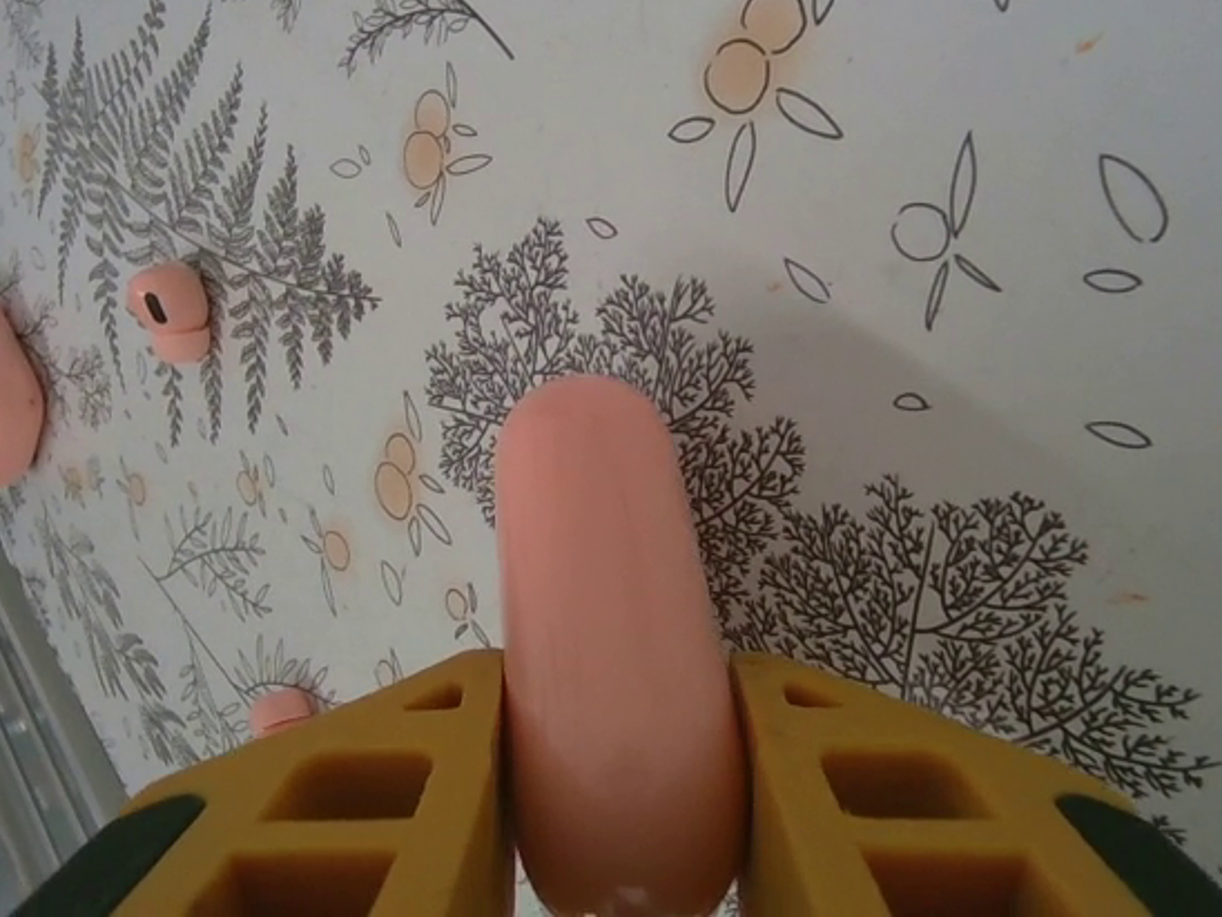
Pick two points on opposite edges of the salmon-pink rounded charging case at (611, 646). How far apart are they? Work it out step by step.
Actual size ≈ 2.1 cm
Edges: (505, 651), (721, 642)
Apparent size = √((721 − 505)² + (651 − 642)²) = 216 px
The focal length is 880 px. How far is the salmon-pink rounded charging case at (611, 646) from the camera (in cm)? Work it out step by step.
Distance from the camera = focal length × actual size ÷ apparent size = 880 × 2.1 ÷ 216 = 8.6 cm
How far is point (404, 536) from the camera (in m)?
0.162
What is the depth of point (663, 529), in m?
0.087
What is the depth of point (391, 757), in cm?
7.1
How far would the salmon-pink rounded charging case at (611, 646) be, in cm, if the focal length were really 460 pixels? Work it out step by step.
Distance from the camera = focal length × actual size ÷ apparent size = 460 × 2.1 ÷ 216 = 4.5 cm
